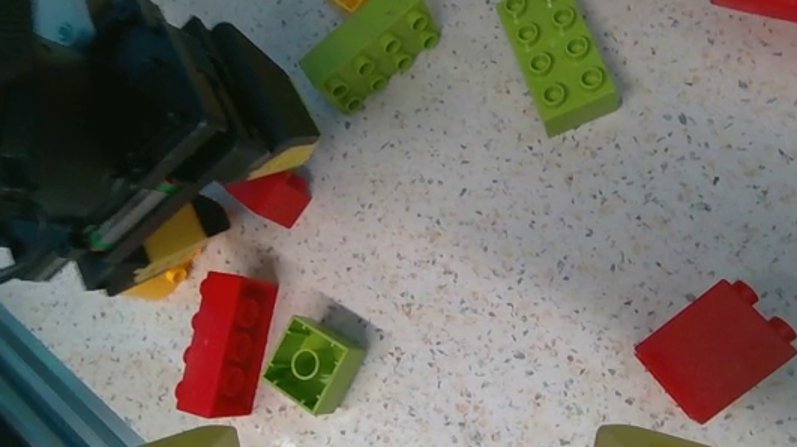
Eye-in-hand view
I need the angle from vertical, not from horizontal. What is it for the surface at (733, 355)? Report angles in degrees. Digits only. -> 90
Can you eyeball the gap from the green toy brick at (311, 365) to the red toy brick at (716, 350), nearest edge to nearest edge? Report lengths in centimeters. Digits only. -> 11.2
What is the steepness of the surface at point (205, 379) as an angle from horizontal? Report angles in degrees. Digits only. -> 2
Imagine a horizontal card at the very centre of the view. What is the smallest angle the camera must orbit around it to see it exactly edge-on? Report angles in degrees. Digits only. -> 64
